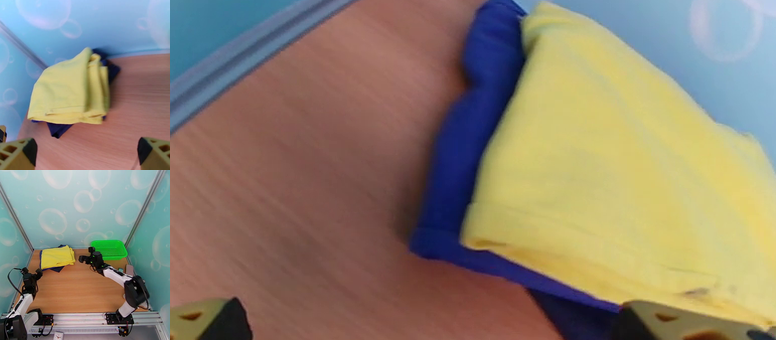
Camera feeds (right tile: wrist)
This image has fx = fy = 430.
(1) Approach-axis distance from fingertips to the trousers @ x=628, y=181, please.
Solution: Around 158 millimetres to go.
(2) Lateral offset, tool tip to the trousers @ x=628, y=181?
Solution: I'd say 131 millimetres to the right.
